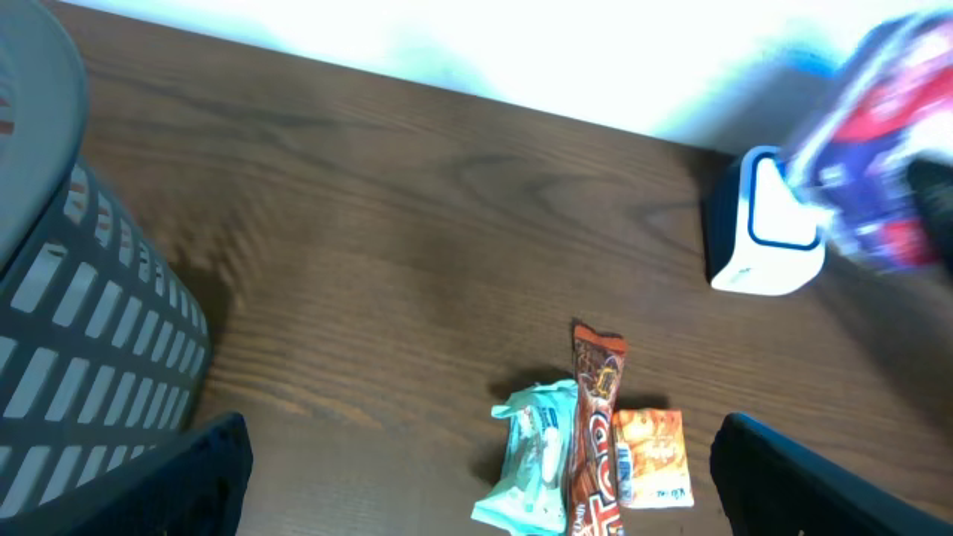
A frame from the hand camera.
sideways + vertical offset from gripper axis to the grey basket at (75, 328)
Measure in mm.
left: 171, then down: 40

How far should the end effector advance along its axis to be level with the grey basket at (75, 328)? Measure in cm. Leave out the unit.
10.0

